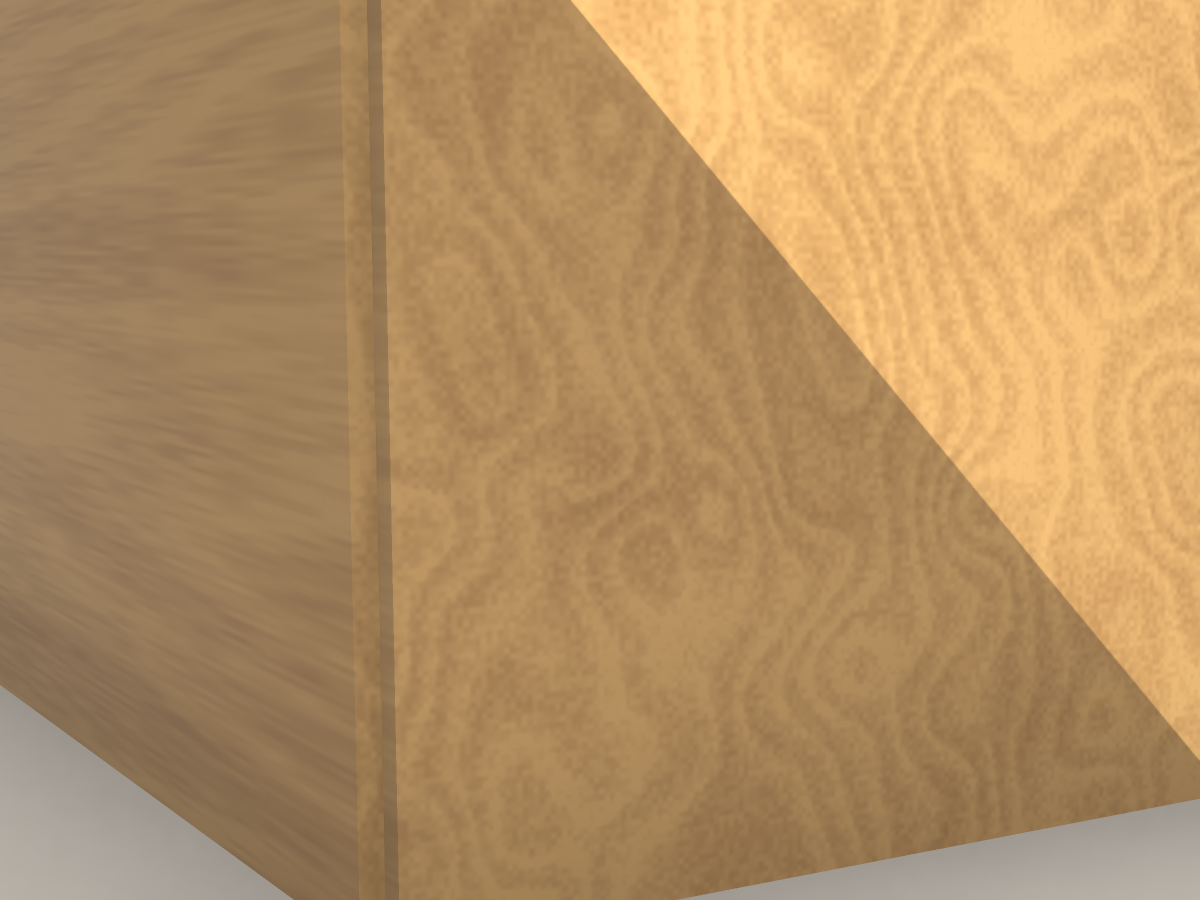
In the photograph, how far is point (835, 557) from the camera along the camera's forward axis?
0.286m

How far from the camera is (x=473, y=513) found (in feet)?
0.848

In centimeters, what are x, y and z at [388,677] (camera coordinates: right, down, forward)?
(-2.6, 2.8, 25.7)

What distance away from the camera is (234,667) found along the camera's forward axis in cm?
29.5

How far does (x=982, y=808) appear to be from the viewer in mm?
303

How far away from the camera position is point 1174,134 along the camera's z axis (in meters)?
0.310

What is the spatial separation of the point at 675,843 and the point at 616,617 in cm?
3.2

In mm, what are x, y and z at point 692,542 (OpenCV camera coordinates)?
(12, 12, 275)

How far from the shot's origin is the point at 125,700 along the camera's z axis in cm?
34.2

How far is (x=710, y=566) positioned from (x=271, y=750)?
6.4cm

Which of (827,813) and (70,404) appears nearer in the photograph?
(827,813)

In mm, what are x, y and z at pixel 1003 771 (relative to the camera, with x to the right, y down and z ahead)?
(58, 46, 304)

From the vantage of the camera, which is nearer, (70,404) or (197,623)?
(197,623)

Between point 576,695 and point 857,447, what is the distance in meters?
0.053

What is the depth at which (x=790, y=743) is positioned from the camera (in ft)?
0.936

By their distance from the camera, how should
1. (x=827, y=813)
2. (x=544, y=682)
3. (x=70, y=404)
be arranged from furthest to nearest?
1. (x=70, y=404)
2. (x=827, y=813)
3. (x=544, y=682)

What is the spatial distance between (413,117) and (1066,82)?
0.102 meters

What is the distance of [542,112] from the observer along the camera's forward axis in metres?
0.258

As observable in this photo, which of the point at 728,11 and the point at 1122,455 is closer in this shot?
the point at 728,11

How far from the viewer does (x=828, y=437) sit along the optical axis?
284 mm

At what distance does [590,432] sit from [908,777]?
0.237ft

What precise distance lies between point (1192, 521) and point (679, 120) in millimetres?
108

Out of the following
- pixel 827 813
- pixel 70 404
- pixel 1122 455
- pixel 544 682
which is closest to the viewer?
pixel 544 682
